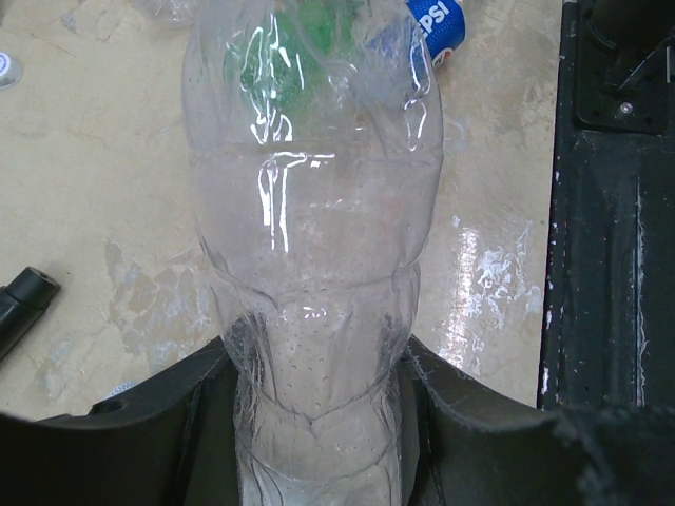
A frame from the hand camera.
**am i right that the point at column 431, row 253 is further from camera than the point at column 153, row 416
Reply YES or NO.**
YES

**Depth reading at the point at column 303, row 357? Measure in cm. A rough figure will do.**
7 cm

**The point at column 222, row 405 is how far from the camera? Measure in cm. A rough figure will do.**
10 cm

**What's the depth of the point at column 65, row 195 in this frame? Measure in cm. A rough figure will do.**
33 cm

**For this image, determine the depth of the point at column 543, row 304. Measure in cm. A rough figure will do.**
30 cm

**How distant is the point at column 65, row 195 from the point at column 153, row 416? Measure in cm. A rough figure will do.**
34 cm

